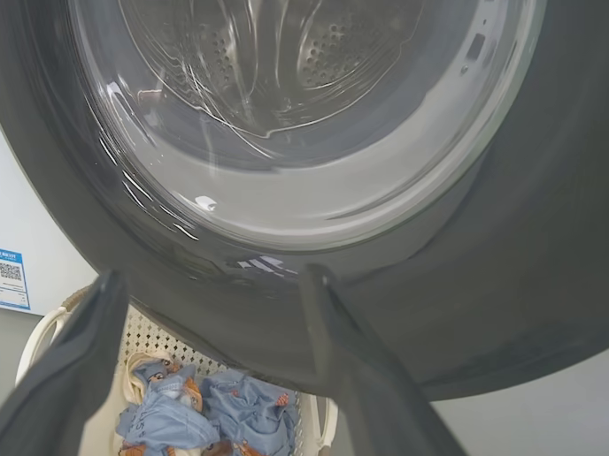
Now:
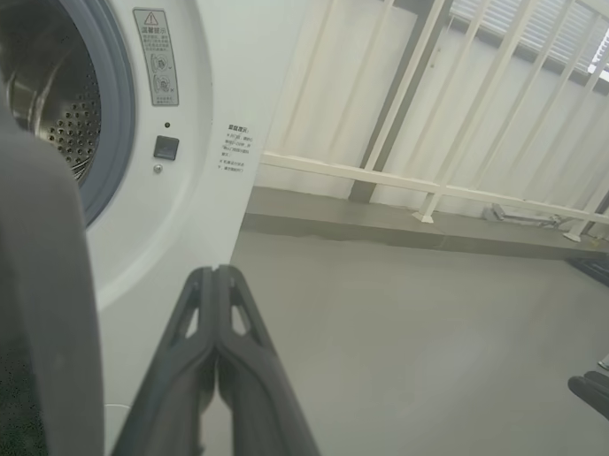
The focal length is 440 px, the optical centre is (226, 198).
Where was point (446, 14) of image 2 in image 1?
out of view
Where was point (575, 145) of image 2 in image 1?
out of view
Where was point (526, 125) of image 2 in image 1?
out of view
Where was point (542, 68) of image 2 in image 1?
out of view
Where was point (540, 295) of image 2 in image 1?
out of view
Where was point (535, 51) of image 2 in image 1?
out of view
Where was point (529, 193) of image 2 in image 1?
out of view
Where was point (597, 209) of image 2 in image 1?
out of view
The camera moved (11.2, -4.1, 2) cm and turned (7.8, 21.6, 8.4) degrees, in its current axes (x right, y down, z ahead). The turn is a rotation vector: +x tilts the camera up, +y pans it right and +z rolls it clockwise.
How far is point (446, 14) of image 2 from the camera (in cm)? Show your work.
Match in image 1: out of view, so can't triangulate
Depth by eye ≈ 138.3 cm
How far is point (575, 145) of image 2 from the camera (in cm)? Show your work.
Match in image 1: out of view, so can't triangulate
Depth by eye ≈ 189.1 cm
